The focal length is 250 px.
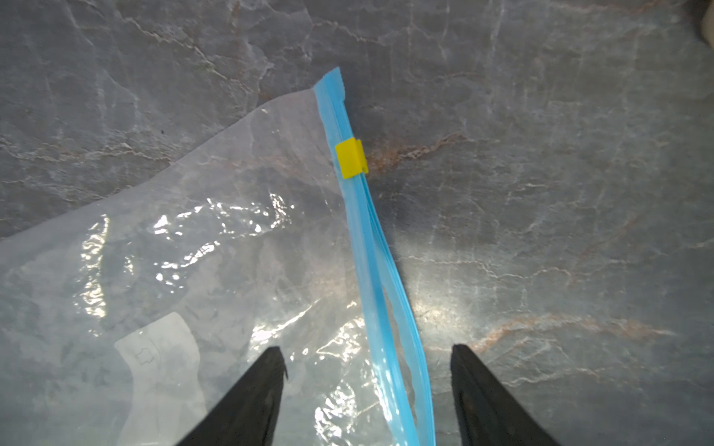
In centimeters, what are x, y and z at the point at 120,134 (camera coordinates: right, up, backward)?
(-11.5, 3.8, -11.9)

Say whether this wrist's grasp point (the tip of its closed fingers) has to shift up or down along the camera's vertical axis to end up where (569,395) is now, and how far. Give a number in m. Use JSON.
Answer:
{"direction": "down", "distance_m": 0.049}

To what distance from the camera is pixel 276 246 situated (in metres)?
0.132

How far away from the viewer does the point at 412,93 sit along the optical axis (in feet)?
0.362

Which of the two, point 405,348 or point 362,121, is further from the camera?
point 405,348

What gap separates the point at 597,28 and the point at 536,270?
10.2cm

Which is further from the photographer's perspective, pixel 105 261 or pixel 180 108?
pixel 105 261

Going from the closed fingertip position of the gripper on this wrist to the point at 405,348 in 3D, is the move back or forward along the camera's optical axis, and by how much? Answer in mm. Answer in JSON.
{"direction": "forward", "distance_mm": 52}

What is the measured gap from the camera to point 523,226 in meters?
0.125

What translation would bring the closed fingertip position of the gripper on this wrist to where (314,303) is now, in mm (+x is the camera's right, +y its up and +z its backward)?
(-26, 7, -47)

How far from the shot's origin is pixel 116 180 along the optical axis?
12.5 cm

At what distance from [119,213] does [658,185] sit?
0.265 m

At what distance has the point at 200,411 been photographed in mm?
165

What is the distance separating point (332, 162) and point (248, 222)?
0.172 feet

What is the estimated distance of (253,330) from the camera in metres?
0.147

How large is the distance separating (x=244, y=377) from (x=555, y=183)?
0.148m

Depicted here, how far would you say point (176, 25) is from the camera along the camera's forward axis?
0.106 metres

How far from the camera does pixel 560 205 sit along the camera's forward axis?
0.399 feet

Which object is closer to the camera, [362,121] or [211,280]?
[362,121]

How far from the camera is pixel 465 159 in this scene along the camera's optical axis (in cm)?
11.7

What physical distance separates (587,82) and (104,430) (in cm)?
34.0

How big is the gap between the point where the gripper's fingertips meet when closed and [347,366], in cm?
6.7

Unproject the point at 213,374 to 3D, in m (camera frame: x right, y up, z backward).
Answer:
(-0.092, -0.091, -0.157)

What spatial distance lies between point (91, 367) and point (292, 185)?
0.571 feet

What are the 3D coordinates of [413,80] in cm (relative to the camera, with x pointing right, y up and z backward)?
(2.3, 5.7, -10.9)
